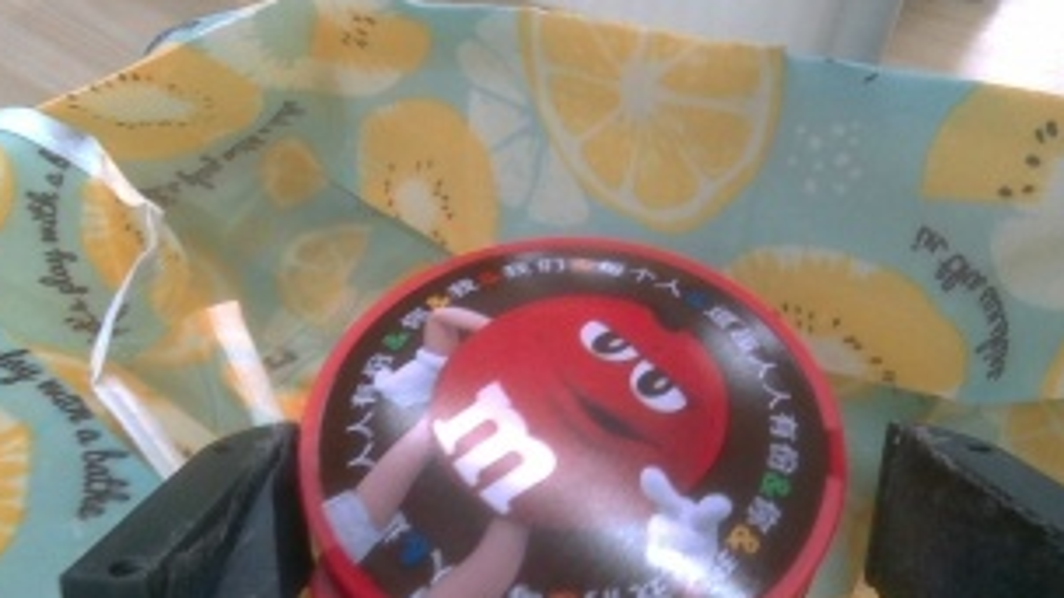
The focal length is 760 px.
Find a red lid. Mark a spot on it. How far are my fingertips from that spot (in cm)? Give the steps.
Where the fingertips would meet: pixel (579, 457), depth ≈ 11.2 cm
Red lid: pixel (575, 456), depth ≈ 9.7 cm
Forward = object depth - fingertip depth = 9.7 - 11.2 = -1.5 cm
Right of the fingertips ≈ -0.2 cm
Down from the fingertips ≈ -0.1 cm
Distance = √(forward² + right² + down²) = √((-1.5)² + (-0.2)² + (-0.1)²) = 1.5 cm
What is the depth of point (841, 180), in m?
0.118
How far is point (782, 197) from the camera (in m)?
0.125
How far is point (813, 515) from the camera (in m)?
0.076
